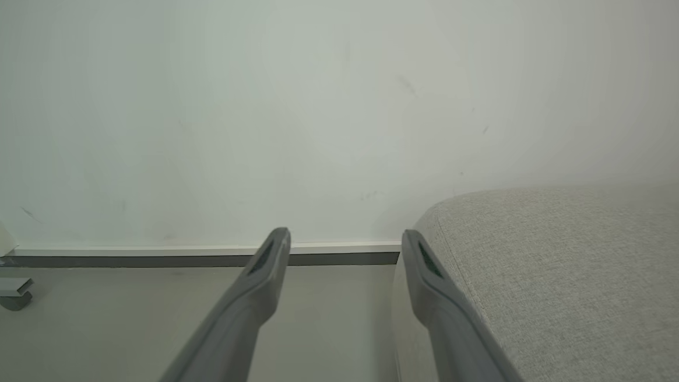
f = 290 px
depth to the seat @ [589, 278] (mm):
202
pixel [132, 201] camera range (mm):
649
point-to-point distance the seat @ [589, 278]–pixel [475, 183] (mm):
421
